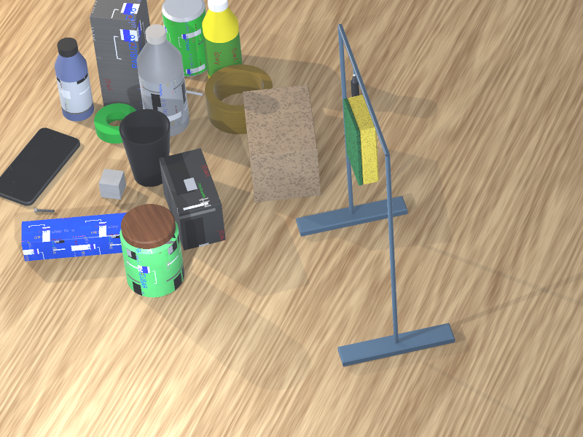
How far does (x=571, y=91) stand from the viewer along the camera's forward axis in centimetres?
392.3

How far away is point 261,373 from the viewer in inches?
140.92

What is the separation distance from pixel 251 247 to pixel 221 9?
1.245ft

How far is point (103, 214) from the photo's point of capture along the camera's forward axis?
375.2 centimetres

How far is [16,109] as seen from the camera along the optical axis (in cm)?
396.8

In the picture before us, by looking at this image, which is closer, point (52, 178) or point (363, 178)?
point (363, 178)

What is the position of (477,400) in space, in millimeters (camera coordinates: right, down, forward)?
(253, 247, 3524)

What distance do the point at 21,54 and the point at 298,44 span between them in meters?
0.434

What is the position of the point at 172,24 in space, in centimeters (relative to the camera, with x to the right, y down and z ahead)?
(-18.0, -29.4, 391.6)

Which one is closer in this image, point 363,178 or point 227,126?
point 363,178

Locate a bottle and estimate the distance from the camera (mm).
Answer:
(73,81), 3882 mm

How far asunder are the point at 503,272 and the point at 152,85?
1.952 feet

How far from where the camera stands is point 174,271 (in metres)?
3.661

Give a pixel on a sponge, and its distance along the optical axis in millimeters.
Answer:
[361, 140], 3387 millimeters

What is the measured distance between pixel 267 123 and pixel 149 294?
31.4cm

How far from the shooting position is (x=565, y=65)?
12.998 feet

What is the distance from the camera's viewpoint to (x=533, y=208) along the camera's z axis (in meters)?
3.762

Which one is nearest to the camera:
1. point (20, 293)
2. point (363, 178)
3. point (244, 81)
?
point (363, 178)

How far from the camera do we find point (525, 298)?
3645 millimetres
